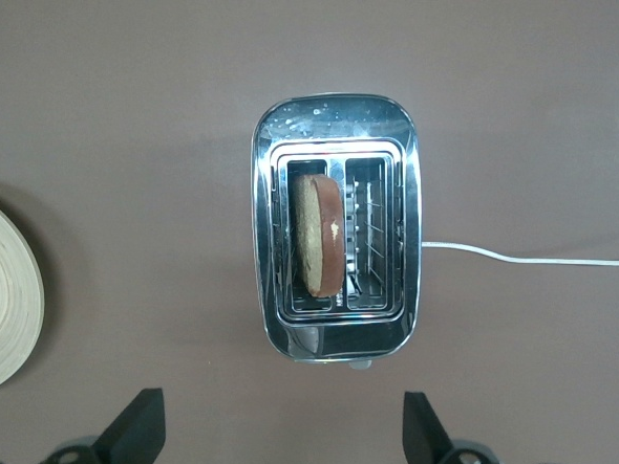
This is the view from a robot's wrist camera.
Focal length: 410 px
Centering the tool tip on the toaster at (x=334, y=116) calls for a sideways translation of 29 mm right.
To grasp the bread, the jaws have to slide right.
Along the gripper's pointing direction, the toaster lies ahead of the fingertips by 212 mm.
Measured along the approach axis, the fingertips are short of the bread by 172 mm.
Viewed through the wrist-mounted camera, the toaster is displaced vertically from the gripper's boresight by 156 mm up.
